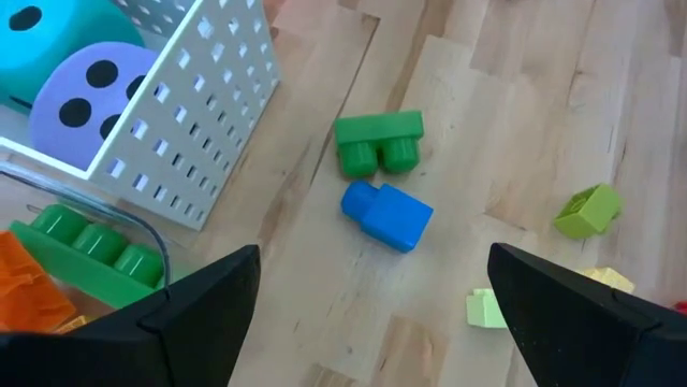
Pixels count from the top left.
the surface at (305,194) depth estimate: 26.6 centimetres.
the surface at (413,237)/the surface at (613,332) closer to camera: The surface at (613,332).
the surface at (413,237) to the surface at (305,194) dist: 8.9 centimetres.
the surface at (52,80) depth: 19.1 centimetres.
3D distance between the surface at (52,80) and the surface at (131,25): 8.3 centimetres.
